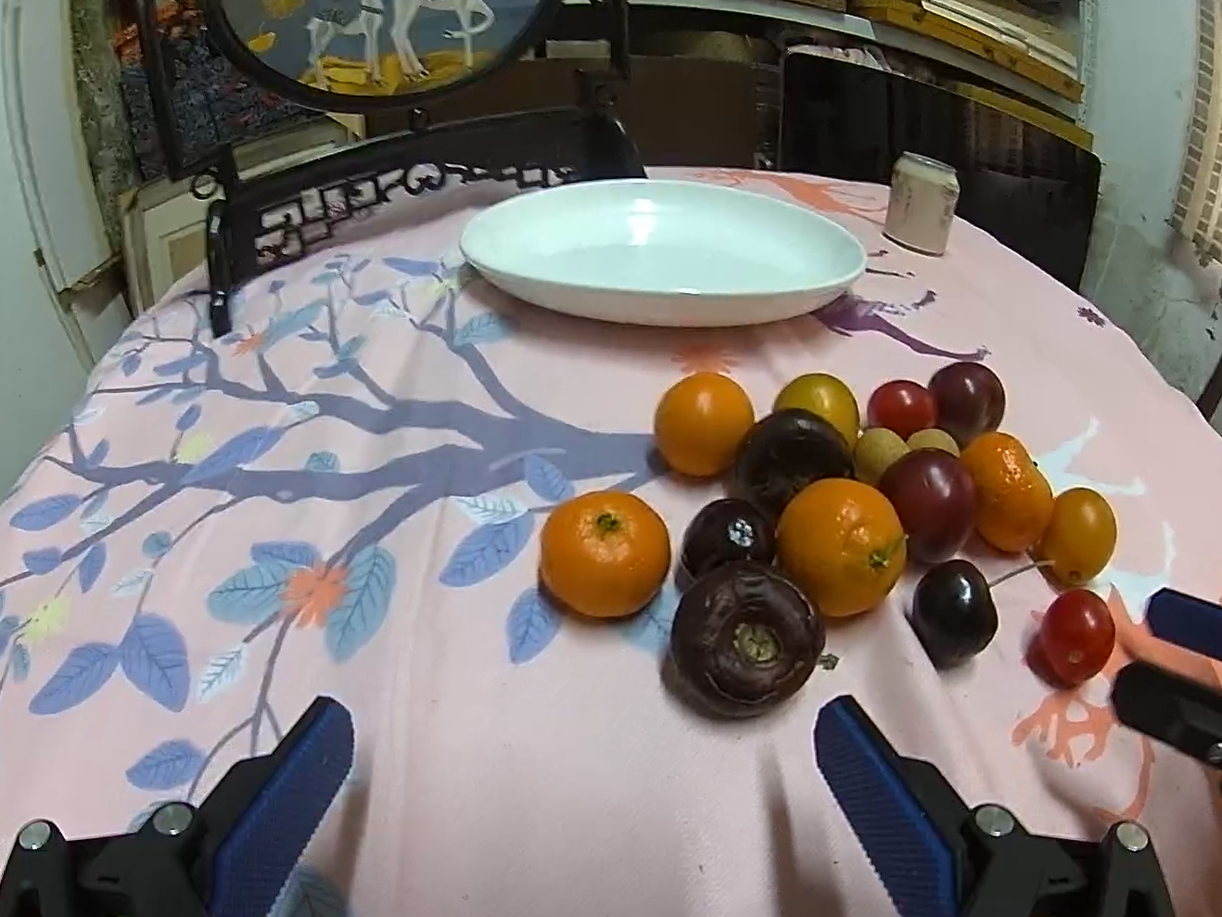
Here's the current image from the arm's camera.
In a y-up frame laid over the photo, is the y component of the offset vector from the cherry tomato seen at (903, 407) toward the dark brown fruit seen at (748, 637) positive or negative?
negative
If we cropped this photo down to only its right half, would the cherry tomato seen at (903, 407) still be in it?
yes
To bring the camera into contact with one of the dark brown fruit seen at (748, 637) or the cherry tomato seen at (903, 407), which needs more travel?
the cherry tomato
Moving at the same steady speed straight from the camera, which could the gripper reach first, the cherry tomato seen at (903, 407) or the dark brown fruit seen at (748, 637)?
the dark brown fruit
